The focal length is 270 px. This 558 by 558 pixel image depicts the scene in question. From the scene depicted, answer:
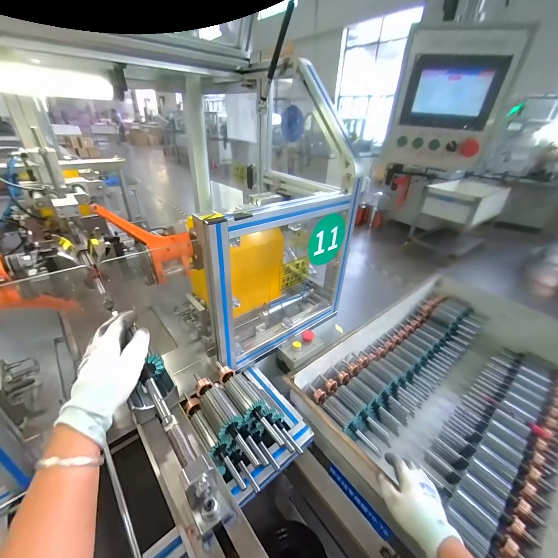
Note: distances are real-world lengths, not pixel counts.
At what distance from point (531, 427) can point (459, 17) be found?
3.605 feet

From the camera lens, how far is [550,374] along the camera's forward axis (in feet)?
3.313

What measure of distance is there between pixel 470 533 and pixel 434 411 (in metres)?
0.454

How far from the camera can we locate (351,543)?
26.51 inches

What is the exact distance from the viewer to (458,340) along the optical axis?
1136 mm

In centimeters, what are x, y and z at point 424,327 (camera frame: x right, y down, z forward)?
(62.1, 20.6, 113.9)

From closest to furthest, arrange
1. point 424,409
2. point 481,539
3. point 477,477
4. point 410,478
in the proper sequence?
point 410,478, point 481,539, point 477,477, point 424,409

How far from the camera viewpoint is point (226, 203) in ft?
4.265

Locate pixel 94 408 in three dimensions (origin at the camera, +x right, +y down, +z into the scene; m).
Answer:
(-0.195, 0.137, 0.282)

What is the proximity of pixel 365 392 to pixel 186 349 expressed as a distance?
542 mm

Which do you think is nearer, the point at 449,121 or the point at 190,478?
the point at 190,478

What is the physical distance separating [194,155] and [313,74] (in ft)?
2.160

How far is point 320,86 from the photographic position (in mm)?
721

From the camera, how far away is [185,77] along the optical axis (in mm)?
1015

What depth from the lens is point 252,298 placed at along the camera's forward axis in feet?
2.845

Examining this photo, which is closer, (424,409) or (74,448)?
(74,448)

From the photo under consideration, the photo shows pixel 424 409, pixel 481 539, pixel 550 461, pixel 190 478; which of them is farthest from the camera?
pixel 424 409

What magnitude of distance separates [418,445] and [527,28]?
1.136 metres

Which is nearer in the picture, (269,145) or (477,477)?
(477,477)

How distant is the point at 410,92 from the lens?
70.3 cm

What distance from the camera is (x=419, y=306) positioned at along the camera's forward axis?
1.250m

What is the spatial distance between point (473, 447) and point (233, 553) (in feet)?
2.548

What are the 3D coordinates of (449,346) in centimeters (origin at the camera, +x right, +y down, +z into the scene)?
(71.0, 28.2, 111.2)
